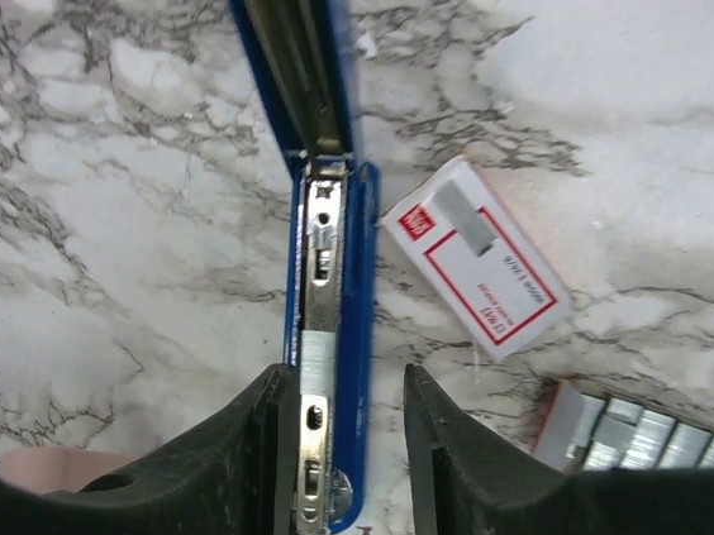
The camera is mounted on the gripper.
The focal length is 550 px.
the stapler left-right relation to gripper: Left.
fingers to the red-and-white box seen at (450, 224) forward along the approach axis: 6.5 centimetres.
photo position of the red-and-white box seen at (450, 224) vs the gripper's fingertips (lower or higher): Higher.
